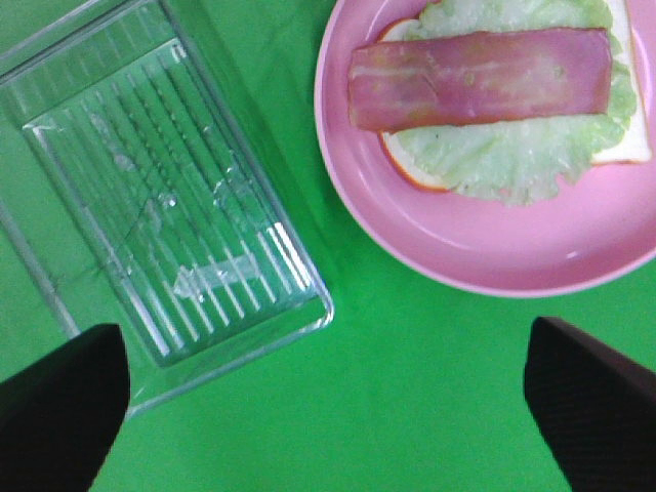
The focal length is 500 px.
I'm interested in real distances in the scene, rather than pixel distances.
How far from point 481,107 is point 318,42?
0.320 feet

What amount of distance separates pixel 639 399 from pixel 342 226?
0.220 meters

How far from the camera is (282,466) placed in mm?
323

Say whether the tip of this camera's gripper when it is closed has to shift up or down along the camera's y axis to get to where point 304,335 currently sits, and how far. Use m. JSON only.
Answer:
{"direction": "down", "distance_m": 0.037}

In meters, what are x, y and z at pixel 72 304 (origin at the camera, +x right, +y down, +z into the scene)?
(-0.159, 0.051, 0.318)

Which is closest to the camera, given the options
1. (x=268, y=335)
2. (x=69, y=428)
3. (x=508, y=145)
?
(x=69, y=428)

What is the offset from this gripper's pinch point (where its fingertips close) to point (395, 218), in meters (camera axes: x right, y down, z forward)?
(0.038, -0.034, 0.158)

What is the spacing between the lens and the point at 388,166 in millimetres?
282

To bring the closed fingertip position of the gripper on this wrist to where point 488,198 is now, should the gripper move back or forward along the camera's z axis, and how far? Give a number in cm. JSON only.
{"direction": "forward", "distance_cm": 14.7}

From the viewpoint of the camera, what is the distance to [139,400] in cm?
32.4

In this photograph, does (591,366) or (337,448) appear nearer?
(591,366)

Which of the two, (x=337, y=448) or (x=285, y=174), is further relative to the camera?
(x=337, y=448)

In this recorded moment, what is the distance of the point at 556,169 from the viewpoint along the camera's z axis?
26.0 cm

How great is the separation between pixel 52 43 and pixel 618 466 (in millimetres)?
328

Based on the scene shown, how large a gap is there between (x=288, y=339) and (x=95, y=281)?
0.408ft

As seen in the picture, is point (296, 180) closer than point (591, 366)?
No

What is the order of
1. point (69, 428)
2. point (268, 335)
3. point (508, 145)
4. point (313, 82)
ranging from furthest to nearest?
point (268, 335), point (313, 82), point (508, 145), point (69, 428)

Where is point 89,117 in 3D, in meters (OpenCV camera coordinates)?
(-0.139, -0.062, 0.299)

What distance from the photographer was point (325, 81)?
0.846ft

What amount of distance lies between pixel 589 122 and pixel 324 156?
0.133 meters

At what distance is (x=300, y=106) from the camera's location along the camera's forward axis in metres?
0.289

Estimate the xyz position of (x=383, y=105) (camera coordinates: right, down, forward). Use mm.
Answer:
(29, -61, 259)

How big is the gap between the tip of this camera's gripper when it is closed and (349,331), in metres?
0.190

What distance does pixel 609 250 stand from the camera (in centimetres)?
27.1

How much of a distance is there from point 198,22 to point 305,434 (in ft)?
0.835

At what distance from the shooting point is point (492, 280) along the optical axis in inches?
10.70

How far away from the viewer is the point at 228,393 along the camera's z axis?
319mm
